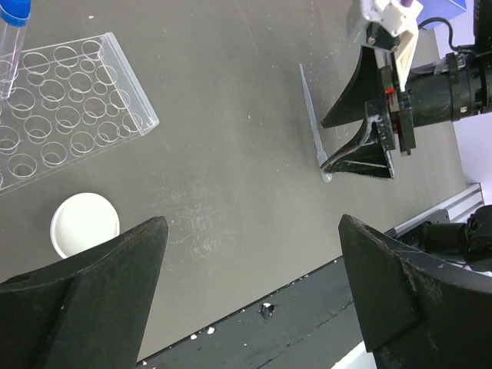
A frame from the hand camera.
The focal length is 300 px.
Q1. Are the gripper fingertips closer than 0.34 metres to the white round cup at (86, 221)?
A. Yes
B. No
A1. A.

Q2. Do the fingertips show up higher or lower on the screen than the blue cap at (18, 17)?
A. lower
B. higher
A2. A.

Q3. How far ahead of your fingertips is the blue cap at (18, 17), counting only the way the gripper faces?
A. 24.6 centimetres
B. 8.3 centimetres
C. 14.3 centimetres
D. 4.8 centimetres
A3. B.

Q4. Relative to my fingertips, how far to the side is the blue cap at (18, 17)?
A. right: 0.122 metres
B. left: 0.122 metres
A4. B.

